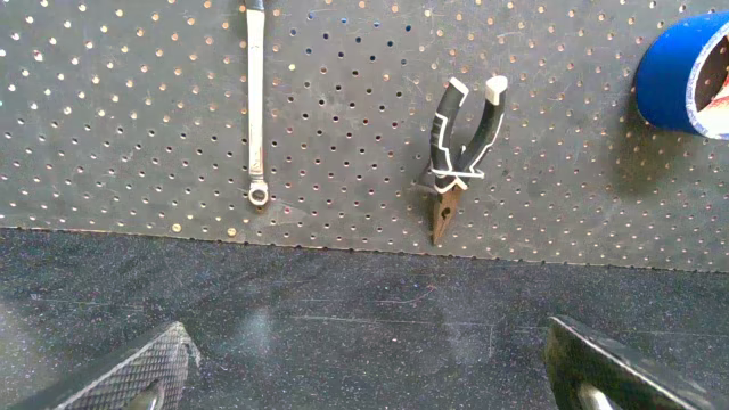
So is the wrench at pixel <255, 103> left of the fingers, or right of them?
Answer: Left
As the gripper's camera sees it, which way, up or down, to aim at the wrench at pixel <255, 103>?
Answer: Up
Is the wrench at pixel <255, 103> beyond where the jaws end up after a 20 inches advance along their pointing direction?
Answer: No
